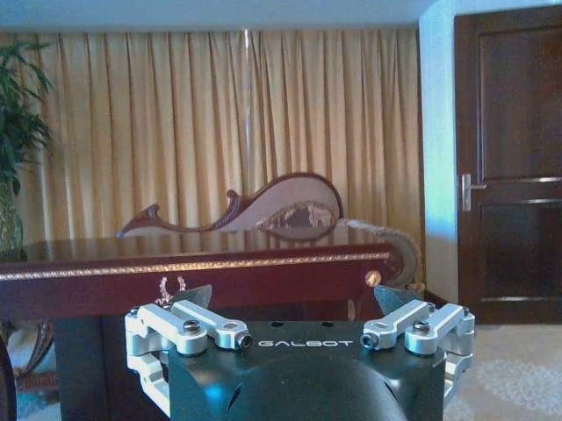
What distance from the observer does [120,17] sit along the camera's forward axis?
2579 millimetres

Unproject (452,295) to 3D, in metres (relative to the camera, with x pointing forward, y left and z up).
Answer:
(2.382, -1.224, -0.576)

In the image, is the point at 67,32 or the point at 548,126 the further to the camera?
the point at 67,32

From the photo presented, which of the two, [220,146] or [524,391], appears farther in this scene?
[220,146]

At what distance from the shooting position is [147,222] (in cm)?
245.2

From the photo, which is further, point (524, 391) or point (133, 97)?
point (133, 97)

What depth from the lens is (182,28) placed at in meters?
2.827

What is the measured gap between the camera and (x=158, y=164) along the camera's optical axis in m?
2.965

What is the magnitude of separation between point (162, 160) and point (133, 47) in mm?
977

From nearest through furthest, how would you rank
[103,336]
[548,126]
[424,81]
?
[103,336] < [548,126] < [424,81]

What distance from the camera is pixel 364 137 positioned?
10.272 ft

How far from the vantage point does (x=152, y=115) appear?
2937 mm

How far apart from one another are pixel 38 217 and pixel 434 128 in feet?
10.792

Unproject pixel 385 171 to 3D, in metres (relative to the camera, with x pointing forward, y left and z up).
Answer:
(3.144, -0.995, 0.379)

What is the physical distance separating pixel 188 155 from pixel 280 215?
1174mm

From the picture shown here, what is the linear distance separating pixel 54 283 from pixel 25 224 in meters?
2.533

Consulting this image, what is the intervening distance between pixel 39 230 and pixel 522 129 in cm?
371.8

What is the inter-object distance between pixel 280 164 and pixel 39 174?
2058 millimetres

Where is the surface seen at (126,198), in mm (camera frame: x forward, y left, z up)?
(2961, 1299, 123)

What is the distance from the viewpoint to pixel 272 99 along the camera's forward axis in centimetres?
303.5

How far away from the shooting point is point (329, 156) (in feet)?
10.198

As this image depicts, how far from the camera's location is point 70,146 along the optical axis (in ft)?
9.496

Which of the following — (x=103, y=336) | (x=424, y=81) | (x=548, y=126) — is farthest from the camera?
(x=424, y=81)
